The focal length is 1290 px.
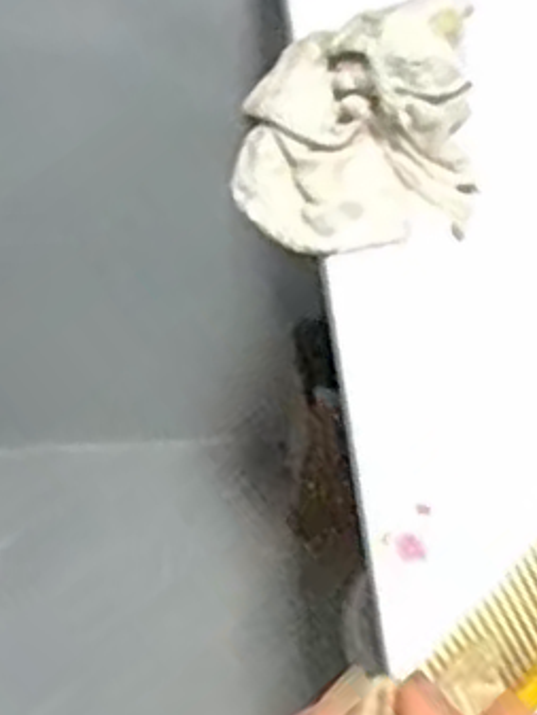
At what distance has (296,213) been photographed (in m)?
0.645

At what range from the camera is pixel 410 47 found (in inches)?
25.46

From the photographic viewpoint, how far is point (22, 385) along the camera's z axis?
54.94 inches

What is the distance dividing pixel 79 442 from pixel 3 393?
103mm

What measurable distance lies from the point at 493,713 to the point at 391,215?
0.350m

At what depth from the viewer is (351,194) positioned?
0.632 metres

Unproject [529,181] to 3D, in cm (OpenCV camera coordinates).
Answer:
(15.9, -10.7, 76.9)

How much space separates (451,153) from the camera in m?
0.636

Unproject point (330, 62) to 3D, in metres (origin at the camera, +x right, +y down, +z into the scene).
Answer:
(0.031, -0.150, 0.651)

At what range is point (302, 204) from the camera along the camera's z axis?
2.112ft

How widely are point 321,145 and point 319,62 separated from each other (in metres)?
0.044

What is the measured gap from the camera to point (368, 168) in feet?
2.135

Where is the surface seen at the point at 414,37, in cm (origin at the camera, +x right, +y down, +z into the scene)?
(7.4, -16.3, 64.6)

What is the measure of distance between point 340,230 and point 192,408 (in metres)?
0.831

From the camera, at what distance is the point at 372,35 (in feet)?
2.089

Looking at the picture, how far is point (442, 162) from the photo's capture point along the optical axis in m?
0.634
